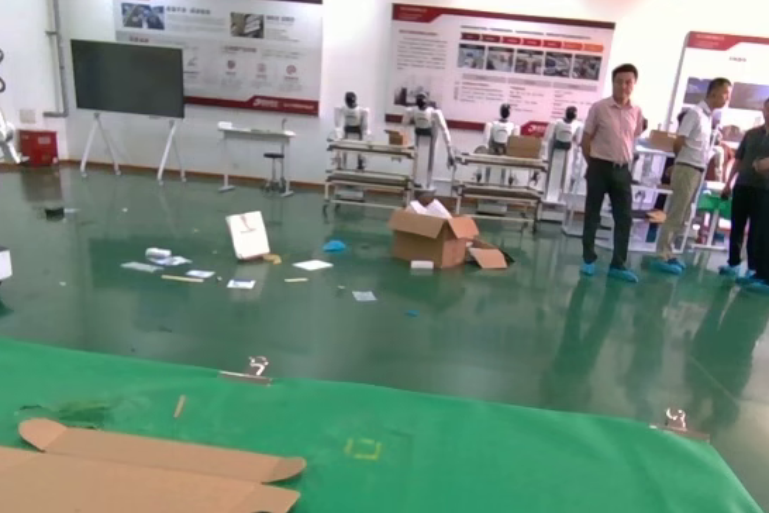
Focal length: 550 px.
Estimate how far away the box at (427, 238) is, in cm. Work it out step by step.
Physical span ≈ 58.2 cm
Edges: (393, 235), (466, 243)
Span in pixels = √((466 − 393)² + (243 − 235)²) = 73 px
Distance = focal length × physical span ÷ span in pixels = 550 × 58.2 ÷ 73 = 438.5 cm
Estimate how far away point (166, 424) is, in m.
0.639
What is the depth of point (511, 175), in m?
6.109
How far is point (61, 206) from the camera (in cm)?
505.1
